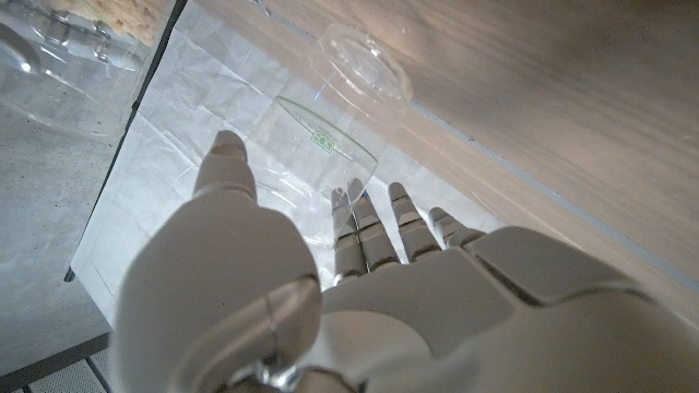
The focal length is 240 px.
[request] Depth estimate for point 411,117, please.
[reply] Around 27.4 centimetres
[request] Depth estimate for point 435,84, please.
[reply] Around 17.5 centimetres
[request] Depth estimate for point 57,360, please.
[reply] Around 113.0 centimetres
